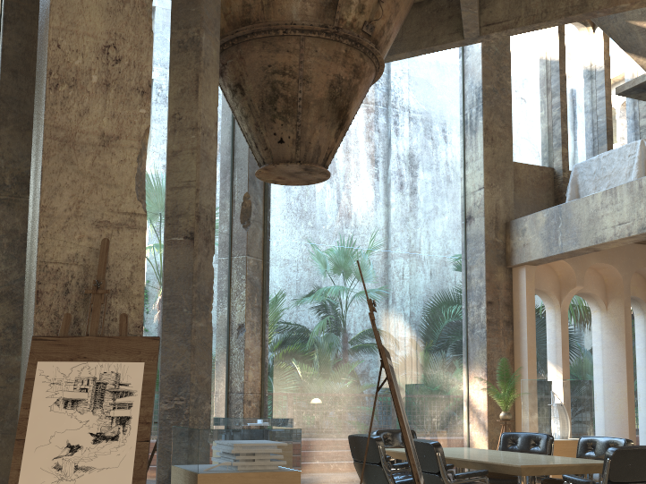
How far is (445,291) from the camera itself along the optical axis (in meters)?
56.4

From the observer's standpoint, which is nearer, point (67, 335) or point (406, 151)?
point (67, 335)

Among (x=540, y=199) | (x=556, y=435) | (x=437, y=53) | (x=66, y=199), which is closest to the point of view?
(x=66, y=199)

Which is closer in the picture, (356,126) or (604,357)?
(604,357)

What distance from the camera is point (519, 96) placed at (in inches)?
2367

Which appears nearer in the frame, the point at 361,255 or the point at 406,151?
the point at 361,255

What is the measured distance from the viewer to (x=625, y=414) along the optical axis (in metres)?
12.4

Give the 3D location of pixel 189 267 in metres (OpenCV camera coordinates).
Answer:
(-1.09, 0.21, 6.38)

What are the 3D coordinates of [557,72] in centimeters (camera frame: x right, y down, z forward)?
(388, -278, 1335)

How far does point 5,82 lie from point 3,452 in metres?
3.73

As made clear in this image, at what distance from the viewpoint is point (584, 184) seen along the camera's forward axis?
38.8ft

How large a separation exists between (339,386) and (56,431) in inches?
1703

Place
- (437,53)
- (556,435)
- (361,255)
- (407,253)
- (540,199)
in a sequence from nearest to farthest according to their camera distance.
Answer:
(540,199), (437,53), (556,435), (361,255), (407,253)

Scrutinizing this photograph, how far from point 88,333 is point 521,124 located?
57832 millimetres

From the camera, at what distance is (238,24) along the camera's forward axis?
26.7 feet

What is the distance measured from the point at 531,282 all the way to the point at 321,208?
4128cm

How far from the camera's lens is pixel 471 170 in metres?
12.8

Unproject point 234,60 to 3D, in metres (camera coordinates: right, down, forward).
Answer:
(-0.91, -1.86, 8.30)

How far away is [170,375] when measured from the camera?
6.25 m

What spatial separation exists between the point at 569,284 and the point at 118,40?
30.8ft

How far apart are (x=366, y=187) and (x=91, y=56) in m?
50.8

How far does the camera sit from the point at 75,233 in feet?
15.2

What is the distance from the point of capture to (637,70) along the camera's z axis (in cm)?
1437
